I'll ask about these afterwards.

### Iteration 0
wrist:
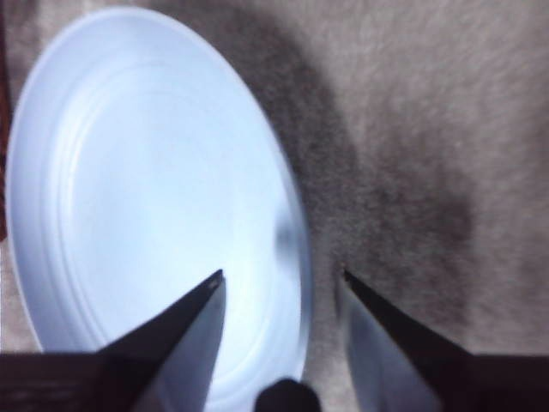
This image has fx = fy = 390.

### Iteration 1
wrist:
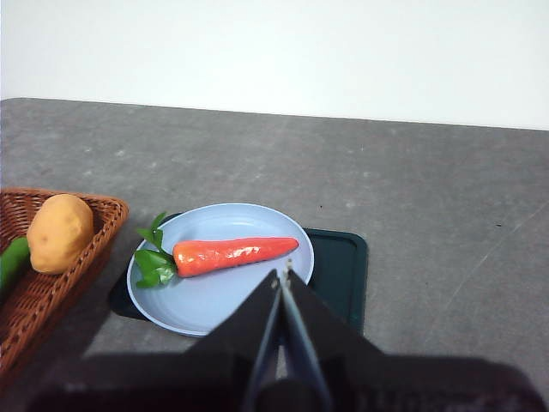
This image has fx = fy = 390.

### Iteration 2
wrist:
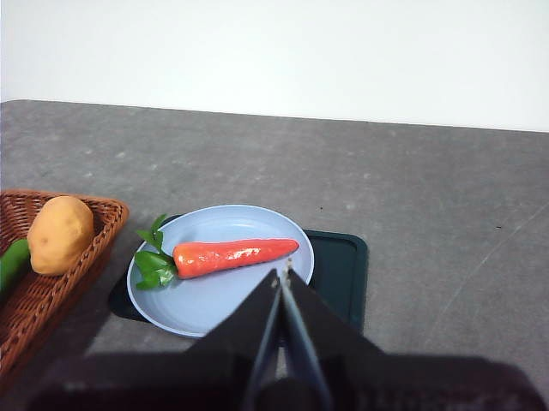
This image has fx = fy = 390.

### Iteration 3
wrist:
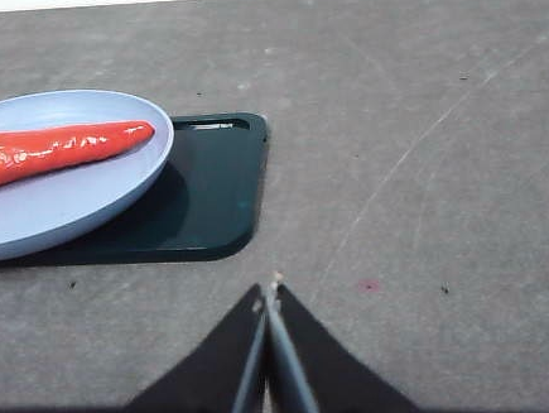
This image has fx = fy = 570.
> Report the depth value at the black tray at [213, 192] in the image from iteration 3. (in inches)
14.6
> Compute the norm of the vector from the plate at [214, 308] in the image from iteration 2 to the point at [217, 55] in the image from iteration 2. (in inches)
21.4
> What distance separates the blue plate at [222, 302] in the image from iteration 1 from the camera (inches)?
16.0
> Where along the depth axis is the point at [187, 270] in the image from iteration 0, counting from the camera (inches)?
7.1
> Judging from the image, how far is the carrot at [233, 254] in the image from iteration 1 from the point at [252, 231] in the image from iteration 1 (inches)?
2.5
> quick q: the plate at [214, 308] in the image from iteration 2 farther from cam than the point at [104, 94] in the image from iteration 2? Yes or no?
no
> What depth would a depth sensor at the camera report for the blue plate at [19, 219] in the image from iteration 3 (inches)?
14.0
